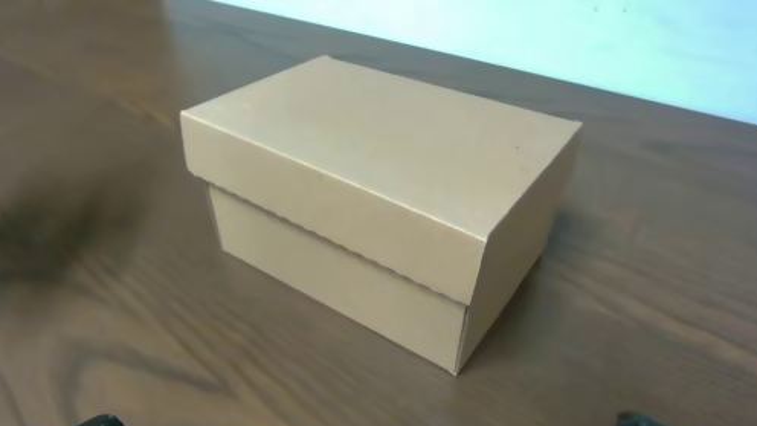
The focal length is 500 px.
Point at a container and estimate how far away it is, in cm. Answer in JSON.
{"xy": [380, 170], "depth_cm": 24.3}
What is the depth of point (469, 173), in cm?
24.4
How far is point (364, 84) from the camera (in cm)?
32.7
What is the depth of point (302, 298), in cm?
32.6
